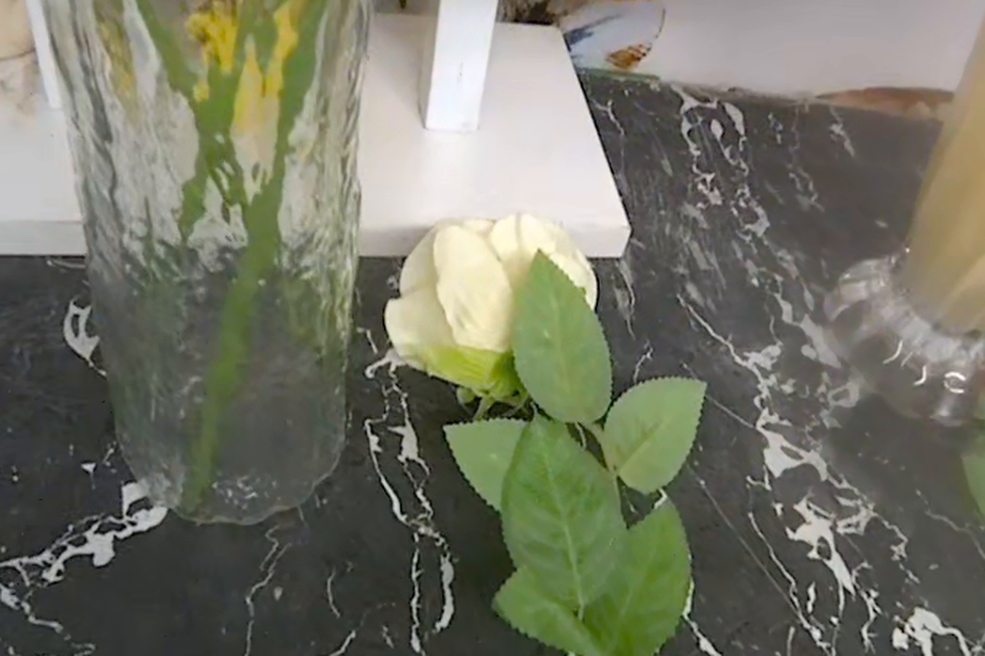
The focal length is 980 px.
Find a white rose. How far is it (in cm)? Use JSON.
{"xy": [447, 320], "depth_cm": 36.7}
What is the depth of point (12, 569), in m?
0.305
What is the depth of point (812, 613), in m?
0.364
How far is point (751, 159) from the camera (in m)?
0.523
